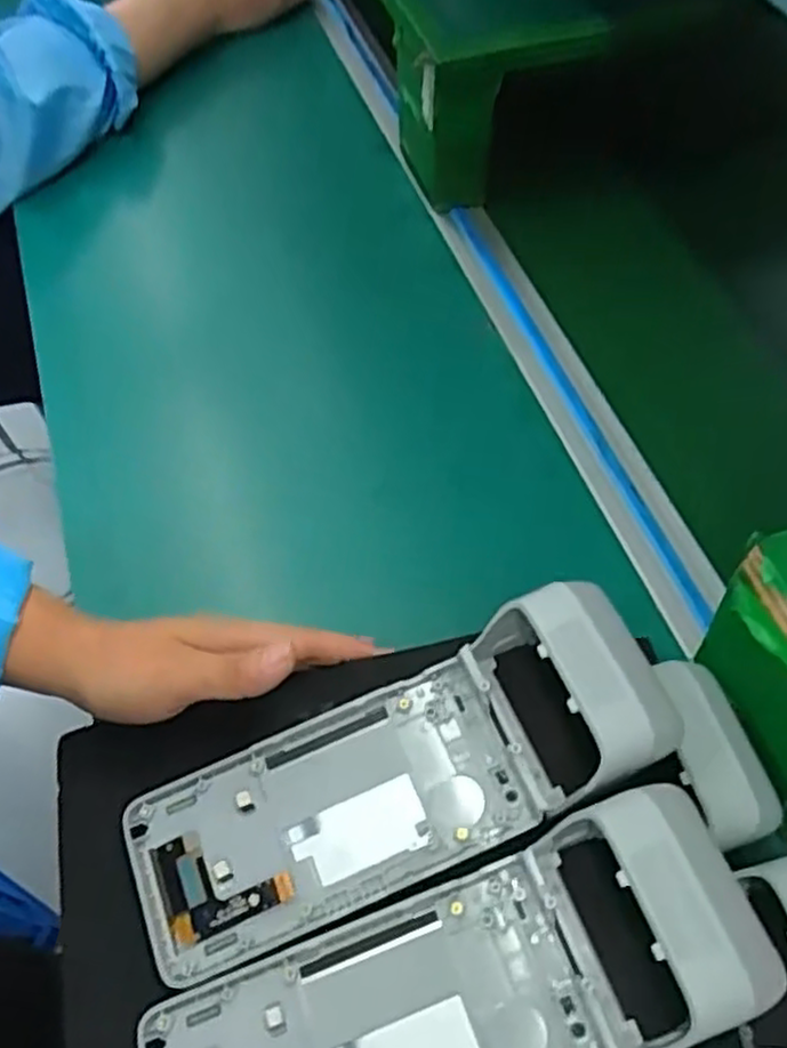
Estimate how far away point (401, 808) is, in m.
0.311
